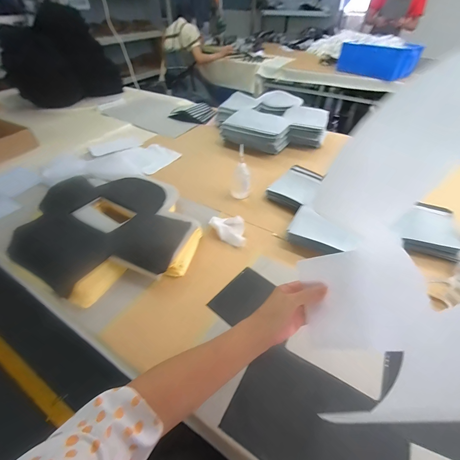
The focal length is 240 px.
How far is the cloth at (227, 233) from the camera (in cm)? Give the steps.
Edge pixels: (208, 224), (244, 224)
True size ≈ 10.3 cm
Apparent size = 244 - 208 = 36 px
Depth = focal length * true size / apparent size = 240 * 10.3 / 36 = 68.7 cm
